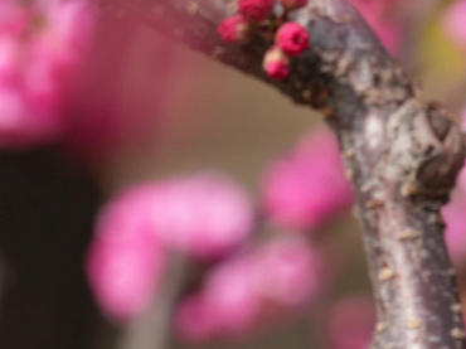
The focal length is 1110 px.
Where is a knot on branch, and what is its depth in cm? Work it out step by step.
Location: (426, 151)
Opposite edges: (423, 103), (430, 203)
Size in the image = √((430 − 423)² + (203 − 103)²) = 100 px
Physical size ≈ 1.8 cm
Depth = focal length × physical size ÷ size in the image = 1110 × 1.8 ÷ 100 = 20.0 cm
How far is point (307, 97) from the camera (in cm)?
20.7
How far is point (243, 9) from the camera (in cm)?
19.8
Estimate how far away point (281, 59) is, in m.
0.200
